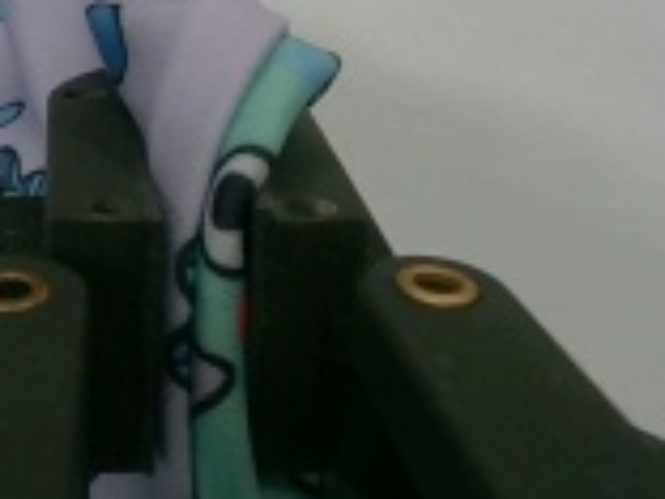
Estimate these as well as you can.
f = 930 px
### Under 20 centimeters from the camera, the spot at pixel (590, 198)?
Yep

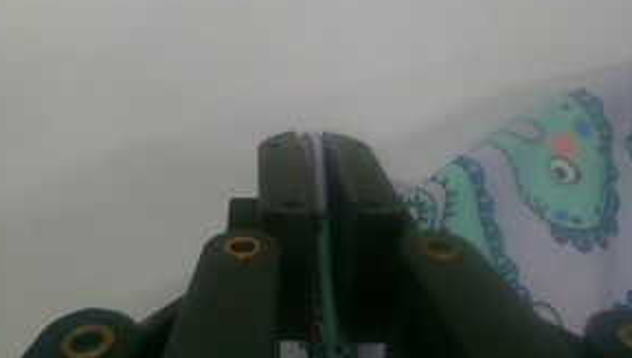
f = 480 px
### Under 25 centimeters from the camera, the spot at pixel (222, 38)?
Yep

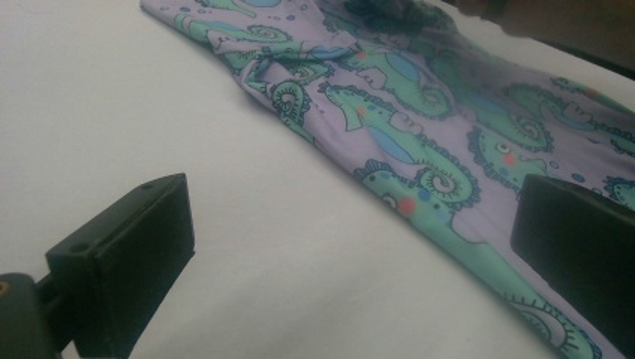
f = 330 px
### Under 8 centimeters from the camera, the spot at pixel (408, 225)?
Nope

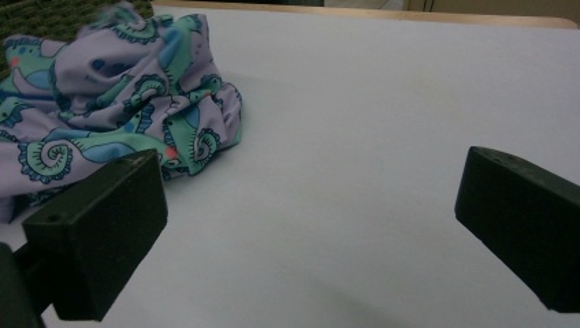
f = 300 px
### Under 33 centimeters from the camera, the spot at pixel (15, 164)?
Yep

